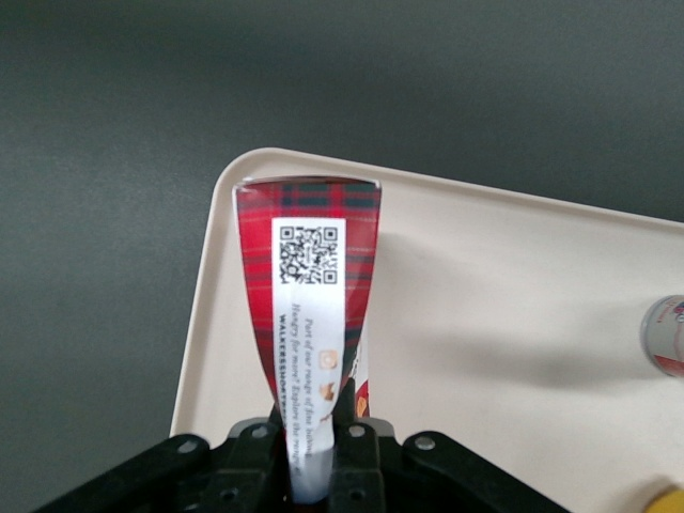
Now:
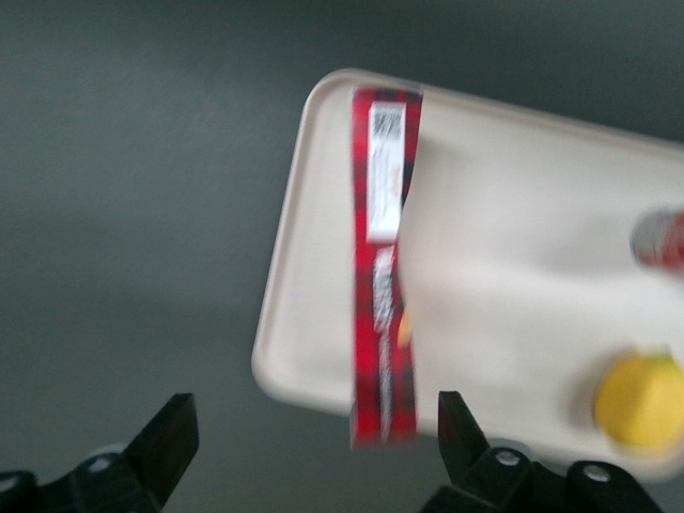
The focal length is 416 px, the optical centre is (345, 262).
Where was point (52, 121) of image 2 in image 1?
out of view
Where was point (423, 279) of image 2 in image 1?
[384, 406]
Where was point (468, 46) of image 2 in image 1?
[418, 113]
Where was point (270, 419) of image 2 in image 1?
out of view
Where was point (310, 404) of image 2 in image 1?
out of view
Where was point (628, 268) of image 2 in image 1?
[644, 375]
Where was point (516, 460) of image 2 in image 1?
on the gripper
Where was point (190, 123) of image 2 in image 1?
[68, 217]
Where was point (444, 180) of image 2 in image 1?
[400, 275]
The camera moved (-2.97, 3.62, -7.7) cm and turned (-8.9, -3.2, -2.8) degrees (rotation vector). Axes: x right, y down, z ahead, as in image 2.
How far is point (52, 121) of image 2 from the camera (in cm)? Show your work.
Same point in image 1: out of view, so can't triangulate
Depth by eye ≈ 33.3 cm
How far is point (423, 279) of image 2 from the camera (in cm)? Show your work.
Same point in image 1: (384, 406)
Lens distortion: small
Without the rotation = (384, 406) rotated by (8.9, 3.2, 2.8) degrees = (400, 340)
Shift in y = 340 - 279 = 61 px
Pixels from centre = 340 - 262 = 78 px
Depth = (focal length · move down - pixels from centre · move ahead) / shift = (416 · 3.62 - 78 · (-7.7)) / 61 = (1505.92 - (-600.6)) / 61 = 2106.52 / 61 = 34.5 cm
